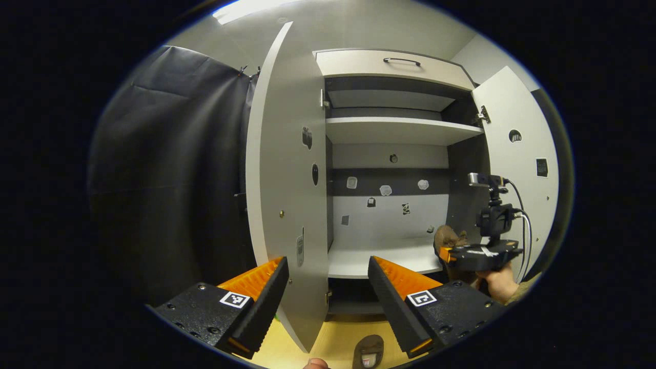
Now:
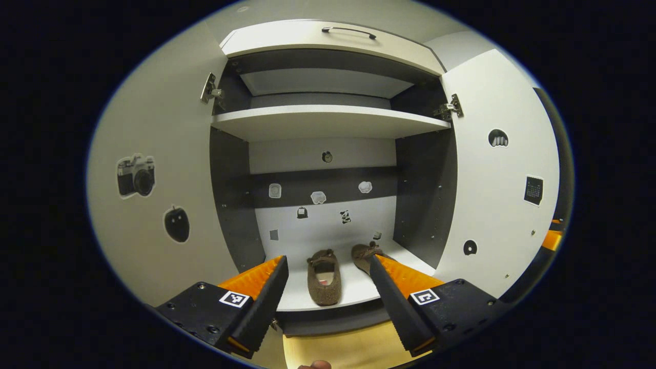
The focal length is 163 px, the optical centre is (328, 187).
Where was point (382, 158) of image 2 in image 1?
[437, 161]
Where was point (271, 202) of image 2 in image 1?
[347, 192]
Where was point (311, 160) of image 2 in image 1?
[381, 160]
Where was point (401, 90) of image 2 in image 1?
[446, 104]
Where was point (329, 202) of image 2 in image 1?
[394, 194]
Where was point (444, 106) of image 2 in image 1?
[477, 115]
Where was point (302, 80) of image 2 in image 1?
[373, 97]
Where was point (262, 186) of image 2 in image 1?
[341, 178]
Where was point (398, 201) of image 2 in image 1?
[450, 199]
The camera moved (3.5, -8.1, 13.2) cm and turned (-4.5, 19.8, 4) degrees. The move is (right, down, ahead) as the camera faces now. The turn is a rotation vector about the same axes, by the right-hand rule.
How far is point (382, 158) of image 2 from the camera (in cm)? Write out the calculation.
In image 1: (437, 161)
Lens distortion: too large to triangulate
Depth: about 53.9 cm
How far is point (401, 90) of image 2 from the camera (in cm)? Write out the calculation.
In image 1: (446, 104)
Lens distortion: too large to triangulate
Depth: about 40.9 cm
